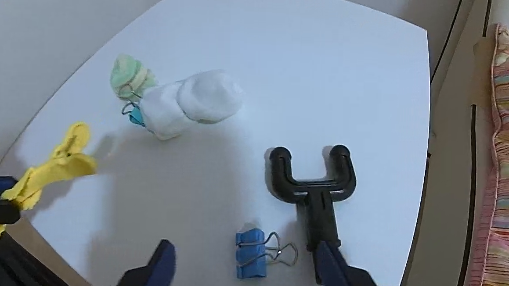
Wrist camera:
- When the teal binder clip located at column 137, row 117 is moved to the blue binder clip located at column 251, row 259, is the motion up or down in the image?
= down
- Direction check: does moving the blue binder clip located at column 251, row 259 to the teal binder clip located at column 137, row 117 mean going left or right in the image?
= left
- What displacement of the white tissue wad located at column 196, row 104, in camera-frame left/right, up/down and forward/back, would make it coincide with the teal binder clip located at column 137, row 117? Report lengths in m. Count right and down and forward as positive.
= (-0.05, 0.00, 0.03)
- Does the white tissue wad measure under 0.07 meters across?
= yes
